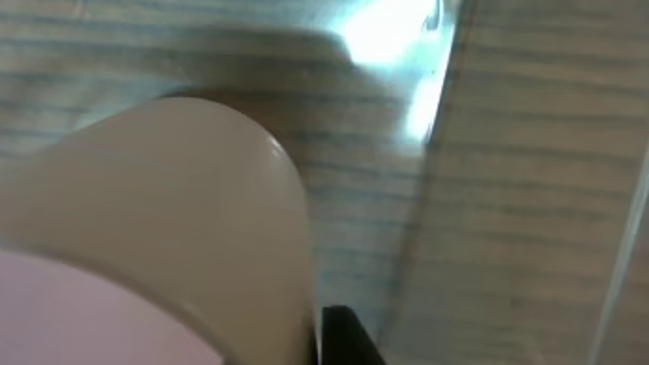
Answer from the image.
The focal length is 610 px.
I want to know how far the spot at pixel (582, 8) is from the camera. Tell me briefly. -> About 6.4 inches from the camera.
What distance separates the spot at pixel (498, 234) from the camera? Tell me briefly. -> It's about 6.8 inches away.
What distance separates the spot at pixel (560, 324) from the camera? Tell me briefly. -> About 7.0 inches.
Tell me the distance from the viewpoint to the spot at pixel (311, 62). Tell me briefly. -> Roughly 6.3 inches from the viewpoint.
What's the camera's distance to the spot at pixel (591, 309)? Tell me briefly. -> That's 7.0 inches.
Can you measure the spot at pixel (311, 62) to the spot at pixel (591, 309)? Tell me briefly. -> Somewhere around 4.1 inches.
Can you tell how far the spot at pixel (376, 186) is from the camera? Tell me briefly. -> It's 6.6 inches away.
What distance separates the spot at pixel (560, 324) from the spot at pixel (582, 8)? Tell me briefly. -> Close to 3.5 inches.
